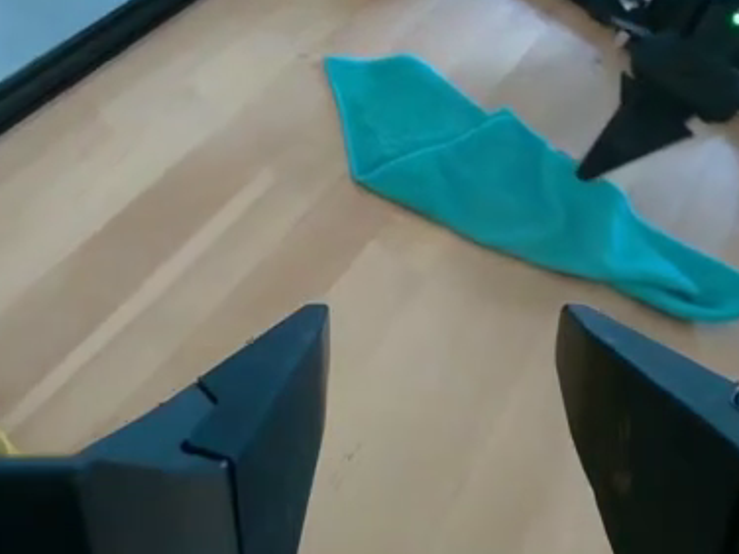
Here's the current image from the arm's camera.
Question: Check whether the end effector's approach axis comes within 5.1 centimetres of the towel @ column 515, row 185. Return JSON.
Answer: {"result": false}

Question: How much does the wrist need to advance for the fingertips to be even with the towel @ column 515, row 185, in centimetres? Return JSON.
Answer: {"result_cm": 38.4}

